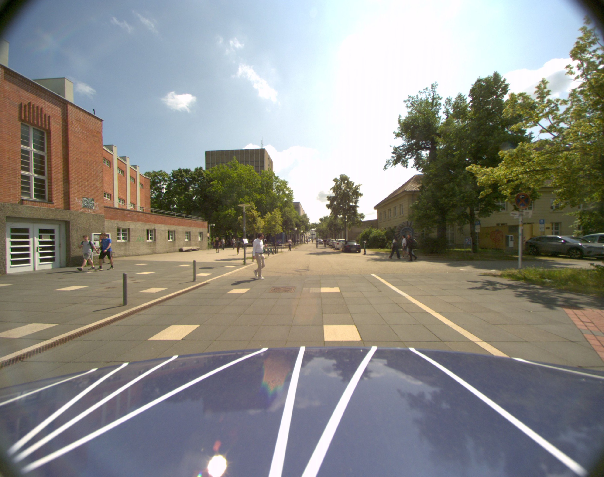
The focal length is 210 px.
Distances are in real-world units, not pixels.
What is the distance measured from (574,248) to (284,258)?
20661 millimetres

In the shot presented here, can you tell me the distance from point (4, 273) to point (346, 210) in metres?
24.8

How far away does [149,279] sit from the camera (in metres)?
9.17

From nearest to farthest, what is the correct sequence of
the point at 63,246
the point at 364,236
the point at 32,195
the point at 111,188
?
the point at 32,195
the point at 63,246
the point at 111,188
the point at 364,236

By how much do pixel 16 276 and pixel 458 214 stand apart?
25.9 meters

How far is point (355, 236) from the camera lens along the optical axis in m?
43.7

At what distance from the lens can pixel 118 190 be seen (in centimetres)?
2346

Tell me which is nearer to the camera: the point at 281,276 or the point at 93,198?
the point at 281,276

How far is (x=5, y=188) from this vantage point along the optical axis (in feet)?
30.2

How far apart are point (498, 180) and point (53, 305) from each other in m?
14.3

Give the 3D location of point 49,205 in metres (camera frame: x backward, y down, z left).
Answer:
(-10.61, -1.78, 12.69)

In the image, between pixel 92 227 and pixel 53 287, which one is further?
pixel 92 227

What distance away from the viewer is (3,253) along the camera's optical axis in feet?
29.5

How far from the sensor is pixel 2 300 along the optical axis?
6014mm

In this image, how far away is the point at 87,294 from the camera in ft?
22.1

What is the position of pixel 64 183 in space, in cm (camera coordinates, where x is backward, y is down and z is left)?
(-1134, -306, 1276)

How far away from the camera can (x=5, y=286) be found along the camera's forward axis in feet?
25.1

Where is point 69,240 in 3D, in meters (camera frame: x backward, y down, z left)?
(-11.46, -0.02, 12.61)

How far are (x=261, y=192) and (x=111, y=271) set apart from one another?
122ft

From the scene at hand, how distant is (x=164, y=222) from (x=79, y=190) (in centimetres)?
1078

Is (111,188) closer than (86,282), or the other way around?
(86,282)

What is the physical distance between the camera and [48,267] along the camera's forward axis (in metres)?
10.8

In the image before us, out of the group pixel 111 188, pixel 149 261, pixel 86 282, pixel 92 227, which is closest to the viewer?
pixel 86 282
